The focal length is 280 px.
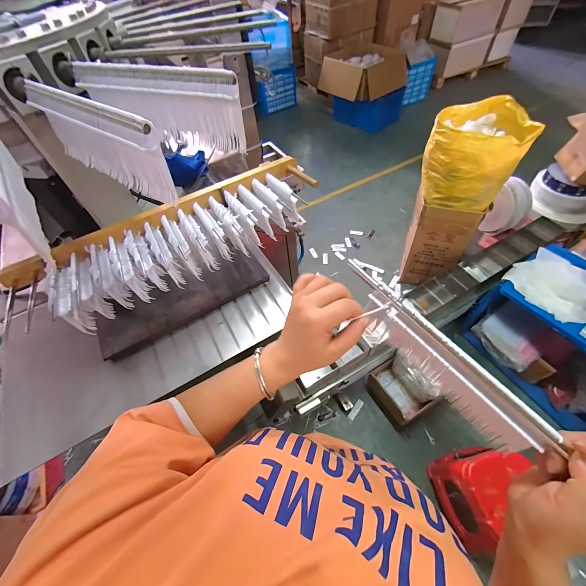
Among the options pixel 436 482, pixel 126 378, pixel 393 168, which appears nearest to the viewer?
pixel 126 378

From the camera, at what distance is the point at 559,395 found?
1.246 meters

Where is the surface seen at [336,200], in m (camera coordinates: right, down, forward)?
(0.333, -0.707, 2.158)

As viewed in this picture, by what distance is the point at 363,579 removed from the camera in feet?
0.648

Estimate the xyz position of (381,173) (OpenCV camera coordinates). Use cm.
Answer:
(75.7, -102.4, 240.7)

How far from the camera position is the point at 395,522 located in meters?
0.240

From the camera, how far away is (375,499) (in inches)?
10.16

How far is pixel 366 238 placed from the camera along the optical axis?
1.959 m

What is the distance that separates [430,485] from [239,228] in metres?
1.269

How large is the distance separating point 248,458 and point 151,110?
0.395 m

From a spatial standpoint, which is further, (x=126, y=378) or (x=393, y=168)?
(x=393, y=168)

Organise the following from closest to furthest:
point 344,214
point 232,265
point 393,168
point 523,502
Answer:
point 523,502 → point 232,265 → point 344,214 → point 393,168

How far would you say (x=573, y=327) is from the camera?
1050 mm

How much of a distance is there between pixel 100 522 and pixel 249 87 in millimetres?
858

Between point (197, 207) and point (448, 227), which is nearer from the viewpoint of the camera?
point (197, 207)

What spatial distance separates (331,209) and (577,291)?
4.671 feet

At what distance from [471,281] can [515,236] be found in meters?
0.417

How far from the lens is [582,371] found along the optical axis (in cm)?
121.4

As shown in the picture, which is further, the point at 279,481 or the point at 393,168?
the point at 393,168

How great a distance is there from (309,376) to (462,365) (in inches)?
34.02

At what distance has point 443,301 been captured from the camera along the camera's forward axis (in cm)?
124.5

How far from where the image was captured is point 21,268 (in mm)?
399

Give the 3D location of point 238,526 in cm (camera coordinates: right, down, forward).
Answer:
(-4.0, 17.2, 20.7)
